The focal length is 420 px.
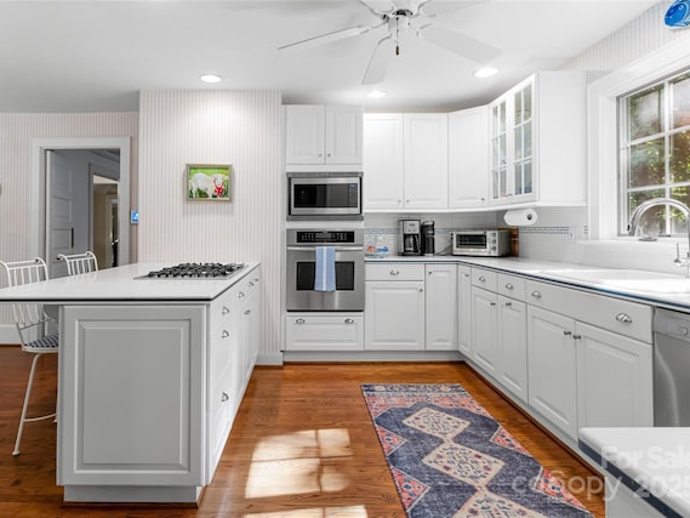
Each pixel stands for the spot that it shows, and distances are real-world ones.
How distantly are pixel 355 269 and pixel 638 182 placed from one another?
216cm

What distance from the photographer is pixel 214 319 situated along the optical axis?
5.99ft

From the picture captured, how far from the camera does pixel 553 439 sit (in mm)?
2353

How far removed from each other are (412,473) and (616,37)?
2.93 meters

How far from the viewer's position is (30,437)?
2364mm

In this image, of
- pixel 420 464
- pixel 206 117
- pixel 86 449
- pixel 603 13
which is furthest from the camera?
pixel 206 117

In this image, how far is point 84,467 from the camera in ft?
5.59

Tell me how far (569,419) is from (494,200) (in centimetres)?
206

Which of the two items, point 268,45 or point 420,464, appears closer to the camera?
point 420,464

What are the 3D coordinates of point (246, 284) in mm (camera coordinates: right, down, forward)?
(-670, 173, 2870)

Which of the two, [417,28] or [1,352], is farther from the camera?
[1,352]

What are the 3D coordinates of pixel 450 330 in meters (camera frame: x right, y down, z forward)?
(0.95, 0.64, 3.82)

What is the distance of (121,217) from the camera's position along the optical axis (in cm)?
442

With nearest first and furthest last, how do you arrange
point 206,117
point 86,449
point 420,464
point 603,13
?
point 86,449, point 420,464, point 603,13, point 206,117

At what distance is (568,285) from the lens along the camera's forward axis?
211 cm

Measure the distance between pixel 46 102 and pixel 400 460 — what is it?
14.7 ft

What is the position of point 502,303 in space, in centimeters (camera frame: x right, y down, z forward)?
(107, 30, 289)

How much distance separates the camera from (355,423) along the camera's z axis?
8.42 feet

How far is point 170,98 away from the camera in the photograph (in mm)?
3700

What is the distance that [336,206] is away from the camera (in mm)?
3814

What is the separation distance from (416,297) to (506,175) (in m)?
1.28

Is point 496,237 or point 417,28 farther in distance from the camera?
point 496,237

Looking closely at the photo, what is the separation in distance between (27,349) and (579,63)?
13.1 feet
